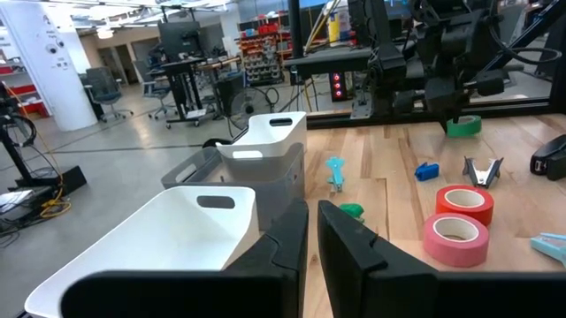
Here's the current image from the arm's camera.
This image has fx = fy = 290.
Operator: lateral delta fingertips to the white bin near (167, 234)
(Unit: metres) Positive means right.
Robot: -0.178
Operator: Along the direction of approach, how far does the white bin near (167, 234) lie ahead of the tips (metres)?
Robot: 0.247
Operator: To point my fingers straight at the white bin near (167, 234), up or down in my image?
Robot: down
